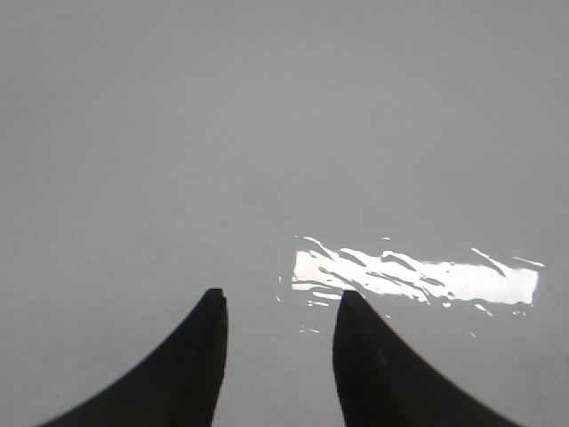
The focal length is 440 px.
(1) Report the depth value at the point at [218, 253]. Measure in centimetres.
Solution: 25.8 centimetres
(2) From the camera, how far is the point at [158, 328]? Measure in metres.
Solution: 0.238 metres
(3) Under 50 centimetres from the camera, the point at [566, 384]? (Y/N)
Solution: Y
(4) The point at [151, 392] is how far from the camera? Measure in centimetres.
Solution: 6.8 centimetres
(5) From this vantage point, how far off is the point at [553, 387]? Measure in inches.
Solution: 8.9 inches
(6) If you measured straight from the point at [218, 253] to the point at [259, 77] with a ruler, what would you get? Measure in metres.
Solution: 0.128 metres
